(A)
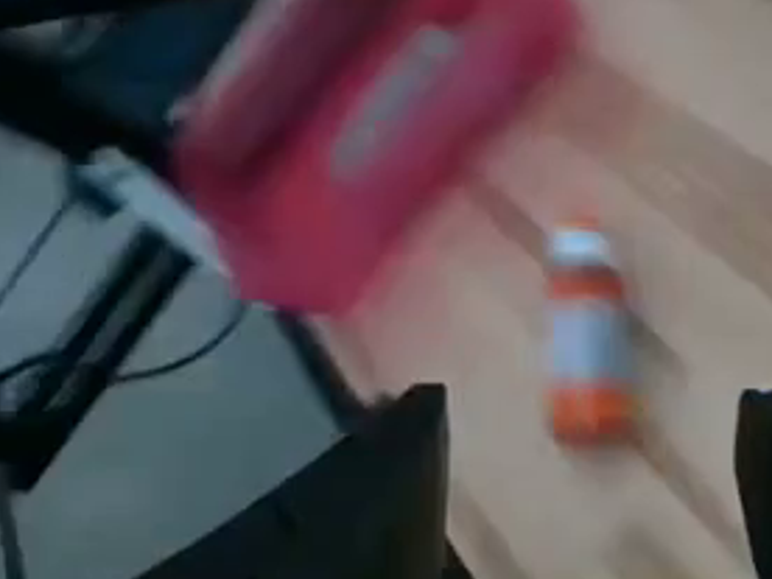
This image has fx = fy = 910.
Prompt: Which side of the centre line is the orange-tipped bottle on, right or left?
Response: Right

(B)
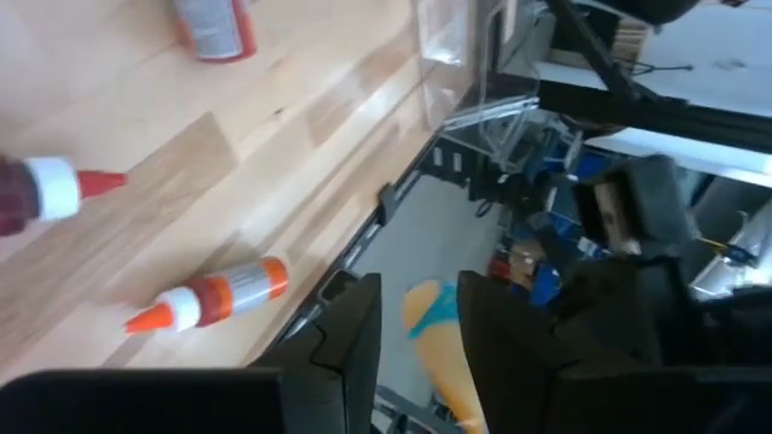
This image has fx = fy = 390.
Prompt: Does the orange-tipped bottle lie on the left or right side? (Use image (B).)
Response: Left

